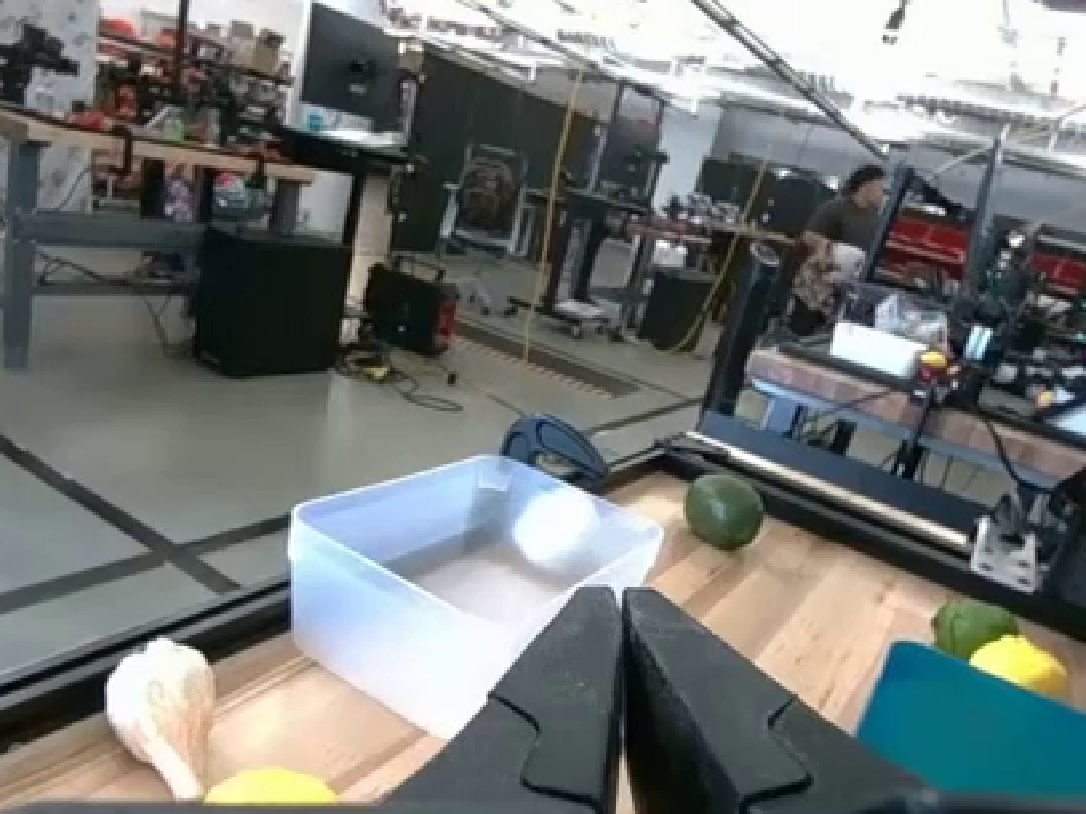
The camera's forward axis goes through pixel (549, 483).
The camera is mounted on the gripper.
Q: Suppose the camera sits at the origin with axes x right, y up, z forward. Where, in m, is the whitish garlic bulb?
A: (-0.144, -0.078, 0.319)
